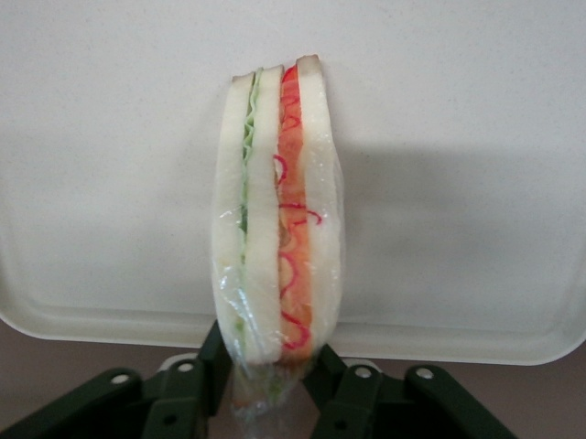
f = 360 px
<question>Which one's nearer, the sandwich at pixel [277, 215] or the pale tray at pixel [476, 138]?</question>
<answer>The sandwich is in front.</answer>
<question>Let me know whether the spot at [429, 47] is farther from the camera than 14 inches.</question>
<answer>No</answer>
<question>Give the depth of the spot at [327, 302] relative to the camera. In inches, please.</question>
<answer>I'd say 4.4 inches.</answer>
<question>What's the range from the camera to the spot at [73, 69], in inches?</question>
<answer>Close to 7.2 inches.</answer>
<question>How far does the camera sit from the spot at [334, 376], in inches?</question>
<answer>It's 4.4 inches away.</answer>
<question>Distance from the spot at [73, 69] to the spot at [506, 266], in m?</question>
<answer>Best guess: 0.265 metres.</answer>
